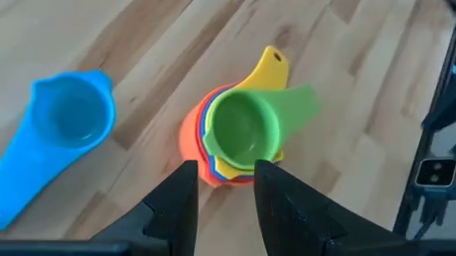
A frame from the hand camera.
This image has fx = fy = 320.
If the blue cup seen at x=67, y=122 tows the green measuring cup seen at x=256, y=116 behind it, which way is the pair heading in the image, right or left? Left.
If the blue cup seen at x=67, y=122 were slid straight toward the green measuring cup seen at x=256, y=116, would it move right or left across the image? Right.
